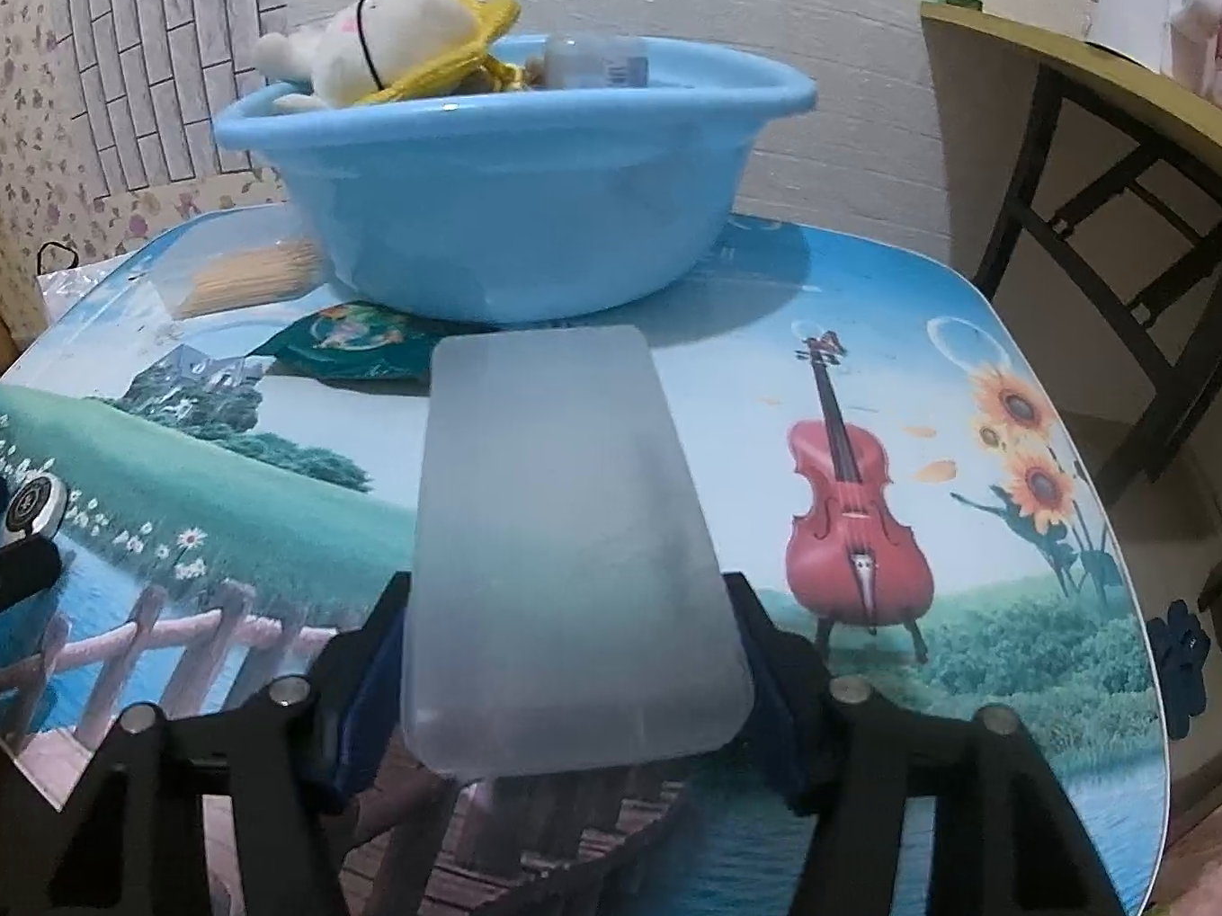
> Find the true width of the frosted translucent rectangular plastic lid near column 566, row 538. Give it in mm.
The frosted translucent rectangular plastic lid near column 566, row 538: about 60 mm.
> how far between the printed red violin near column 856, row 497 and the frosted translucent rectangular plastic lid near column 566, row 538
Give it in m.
The distance is about 0.096 m.
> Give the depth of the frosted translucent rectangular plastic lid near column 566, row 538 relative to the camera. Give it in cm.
10.8 cm, roughly.
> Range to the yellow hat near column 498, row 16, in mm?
Depth: 198 mm.
